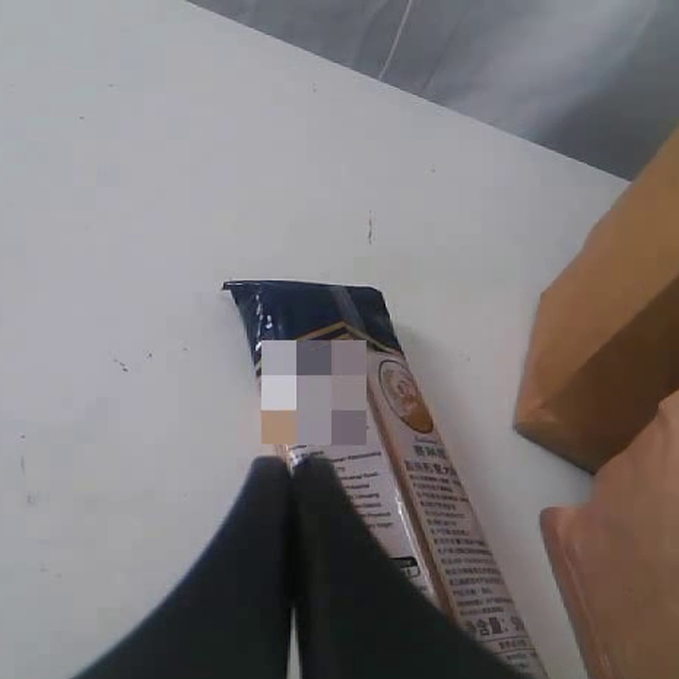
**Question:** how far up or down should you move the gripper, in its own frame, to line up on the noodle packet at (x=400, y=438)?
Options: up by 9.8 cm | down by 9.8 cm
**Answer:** down by 9.8 cm

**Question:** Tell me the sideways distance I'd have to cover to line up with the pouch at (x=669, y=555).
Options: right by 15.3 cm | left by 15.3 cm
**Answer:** right by 15.3 cm

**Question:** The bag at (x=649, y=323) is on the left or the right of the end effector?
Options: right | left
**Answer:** right

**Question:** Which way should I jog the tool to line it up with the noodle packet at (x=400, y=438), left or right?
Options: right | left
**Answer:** right

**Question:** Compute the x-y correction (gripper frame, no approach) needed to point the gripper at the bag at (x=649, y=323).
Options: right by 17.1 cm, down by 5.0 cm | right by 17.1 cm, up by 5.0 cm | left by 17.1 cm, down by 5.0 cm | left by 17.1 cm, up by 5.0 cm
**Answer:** right by 17.1 cm, down by 5.0 cm

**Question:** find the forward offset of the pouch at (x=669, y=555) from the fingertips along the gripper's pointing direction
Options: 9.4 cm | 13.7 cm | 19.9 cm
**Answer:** 13.7 cm

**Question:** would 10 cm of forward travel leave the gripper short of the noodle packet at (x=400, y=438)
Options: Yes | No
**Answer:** Yes

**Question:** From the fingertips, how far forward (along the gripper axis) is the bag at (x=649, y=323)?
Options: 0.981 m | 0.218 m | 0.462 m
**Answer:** 0.218 m

